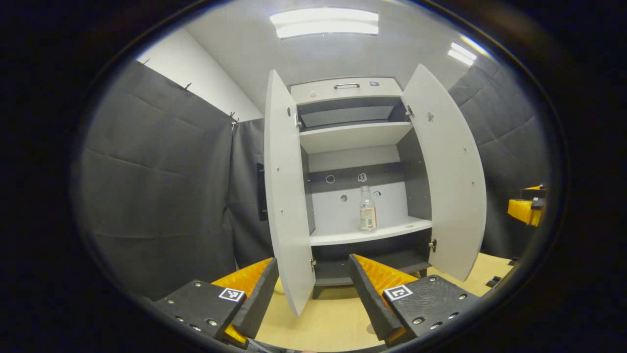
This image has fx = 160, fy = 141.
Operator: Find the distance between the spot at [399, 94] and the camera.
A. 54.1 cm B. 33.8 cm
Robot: A. 54.1 cm
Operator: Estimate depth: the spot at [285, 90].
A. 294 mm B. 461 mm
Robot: B. 461 mm
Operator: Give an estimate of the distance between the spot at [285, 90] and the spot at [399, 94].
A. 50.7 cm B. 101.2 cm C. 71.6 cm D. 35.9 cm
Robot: A. 50.7 cm
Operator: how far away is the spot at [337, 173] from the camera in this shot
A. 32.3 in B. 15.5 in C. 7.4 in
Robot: A. 32.3 in
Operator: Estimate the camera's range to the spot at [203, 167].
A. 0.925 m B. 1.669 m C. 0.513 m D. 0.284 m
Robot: A. 0.925 m
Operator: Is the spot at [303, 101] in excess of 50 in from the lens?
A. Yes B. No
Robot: B. No
